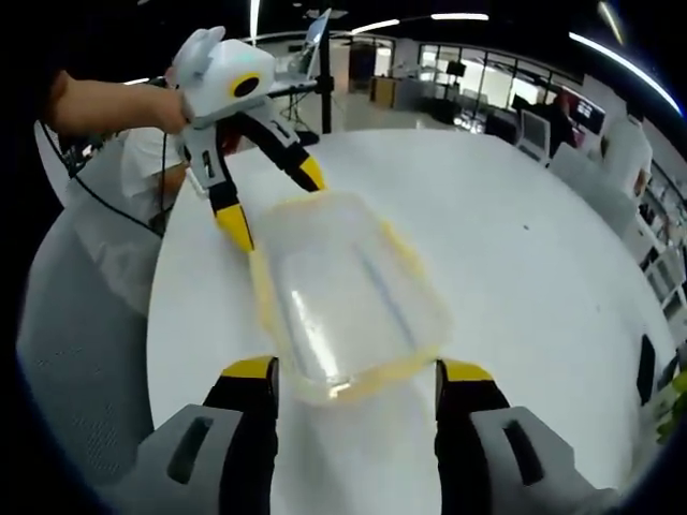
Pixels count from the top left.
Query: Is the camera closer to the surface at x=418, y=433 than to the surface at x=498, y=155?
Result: yes
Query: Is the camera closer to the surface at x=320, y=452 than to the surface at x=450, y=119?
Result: yes
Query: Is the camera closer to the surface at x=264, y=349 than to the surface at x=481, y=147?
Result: yes
